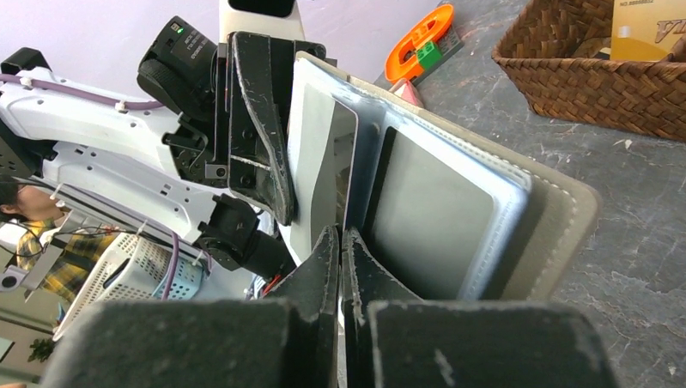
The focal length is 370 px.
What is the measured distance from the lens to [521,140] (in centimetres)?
35.7

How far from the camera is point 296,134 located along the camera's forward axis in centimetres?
18.2

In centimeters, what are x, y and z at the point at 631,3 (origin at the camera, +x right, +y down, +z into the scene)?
(22.7, -15.0, 28.6)

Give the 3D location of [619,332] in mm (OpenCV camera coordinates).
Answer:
(165, 83, 219)

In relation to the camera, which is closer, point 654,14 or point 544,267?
point 544,267

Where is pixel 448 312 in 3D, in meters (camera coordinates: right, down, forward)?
(0.010, 0.011, 0.034)

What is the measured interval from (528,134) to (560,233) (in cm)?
31.5

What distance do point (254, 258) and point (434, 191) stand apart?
1.584ft

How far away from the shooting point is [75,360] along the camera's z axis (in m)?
0.03

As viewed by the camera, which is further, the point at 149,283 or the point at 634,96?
the point at 149,283

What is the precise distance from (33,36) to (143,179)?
41.0 cm

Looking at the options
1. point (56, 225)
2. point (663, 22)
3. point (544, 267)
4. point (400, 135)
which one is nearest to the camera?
point (544, 267)

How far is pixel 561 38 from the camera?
351 mm

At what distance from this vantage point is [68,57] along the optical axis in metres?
0.66

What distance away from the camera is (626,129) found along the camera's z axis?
0.28m

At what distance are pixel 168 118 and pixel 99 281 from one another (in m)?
0.78

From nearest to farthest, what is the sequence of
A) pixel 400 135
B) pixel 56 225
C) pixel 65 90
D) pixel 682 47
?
1. pixel 400 135
2. pixel 682 47
3. pixel 65 90
4. pixel 56 225

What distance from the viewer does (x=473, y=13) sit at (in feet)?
1.87

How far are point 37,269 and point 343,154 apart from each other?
90.6 centimetres

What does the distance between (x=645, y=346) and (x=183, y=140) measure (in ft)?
1.23

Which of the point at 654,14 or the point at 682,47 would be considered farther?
the point at 654,14

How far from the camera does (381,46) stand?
30.49 inches

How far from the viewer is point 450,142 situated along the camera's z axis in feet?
0.33
